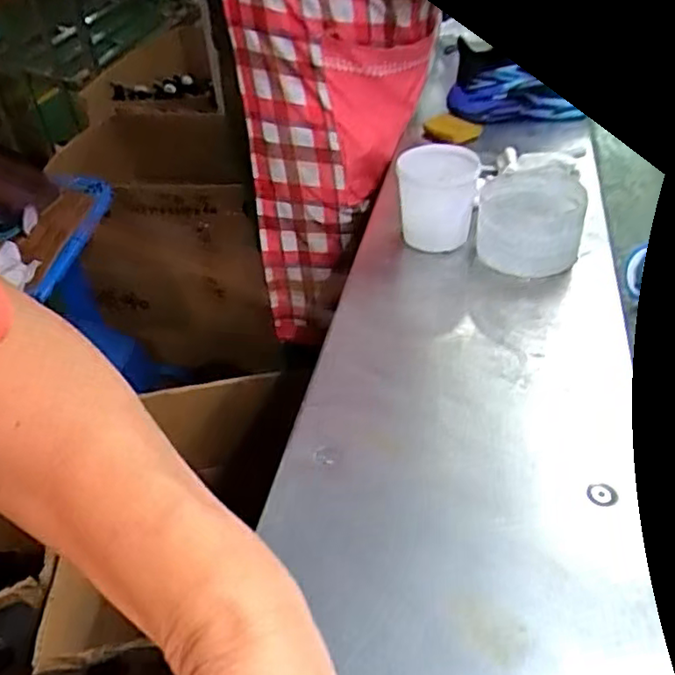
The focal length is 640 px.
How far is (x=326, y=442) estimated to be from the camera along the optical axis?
1.459ft

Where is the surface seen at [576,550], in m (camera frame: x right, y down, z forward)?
(0.138, 0.123, 0.370)

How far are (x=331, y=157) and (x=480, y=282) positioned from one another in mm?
261

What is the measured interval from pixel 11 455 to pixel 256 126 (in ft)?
1.85

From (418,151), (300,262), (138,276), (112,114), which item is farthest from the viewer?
(112,114)

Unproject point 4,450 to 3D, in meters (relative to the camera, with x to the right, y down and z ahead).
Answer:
(-0.119, 0.040, 0.229)

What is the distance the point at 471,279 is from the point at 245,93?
354 mm

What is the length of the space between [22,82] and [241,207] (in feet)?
4.61

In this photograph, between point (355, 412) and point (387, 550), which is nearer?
point (387, 550)

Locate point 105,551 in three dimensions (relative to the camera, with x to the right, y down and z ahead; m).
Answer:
(-0.076, 0.070, 0.210)

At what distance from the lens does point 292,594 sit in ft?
0.67

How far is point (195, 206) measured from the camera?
1.17 meters

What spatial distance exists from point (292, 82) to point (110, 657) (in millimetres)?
587

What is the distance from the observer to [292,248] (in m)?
0.81

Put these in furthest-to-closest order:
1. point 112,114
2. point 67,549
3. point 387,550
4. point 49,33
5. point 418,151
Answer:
1. point 49,33
2. point 112,114
3. point 418,151
4. point 387,550
5. point 67,549

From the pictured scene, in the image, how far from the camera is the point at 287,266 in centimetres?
83.0

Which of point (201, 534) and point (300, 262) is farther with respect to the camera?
point (300, 262)

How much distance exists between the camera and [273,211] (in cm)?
79.0

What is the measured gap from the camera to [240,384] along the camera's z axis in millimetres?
810

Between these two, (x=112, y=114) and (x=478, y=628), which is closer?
(x=478, y=628)

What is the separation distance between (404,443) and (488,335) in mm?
134

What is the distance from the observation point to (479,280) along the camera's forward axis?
22.87 inches

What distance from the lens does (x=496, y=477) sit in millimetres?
412
